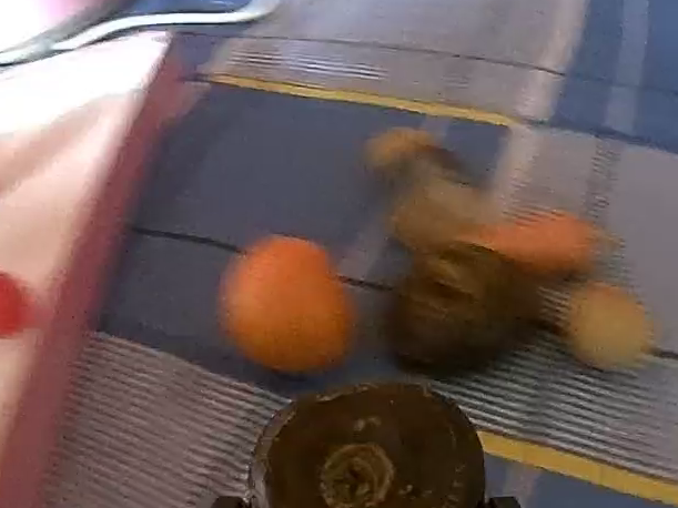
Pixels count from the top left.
- What should the robot do to move the pale round fruit located at (608, 324) to where the carrot located at (538, 236) is? Give the distances along the camera's left/right, up/down and forward/back.
1. left by 0.5 inches / up by 1.1 inches / forward by 1.1 inches
2. left by 0.5 inches / down by 1.1 inches / forward by 1.1 inches
- 1
- The dark brown round fruit located at (367, 495) is the destination. Which way should the pale round fruit located at (608, 324) be pushed: left or right?
1. right
2. left
- 2
- Pick farther or closer: relative to the camera, which way must the dark brown round fruit located at (367, 495) move to reach the carrot?
1. closer
2. farther
- 2
- Is the gripper opening of 0.75 inches wide enough to fit around the pale round fruit located at (608, 324)?
1. No
2. Yes
- 1
- If the robot picked up the dark brown round fruit located at (367, 495) and carried it over to the carrot, would it move up or down in the image?
1. up
2. down
- 1
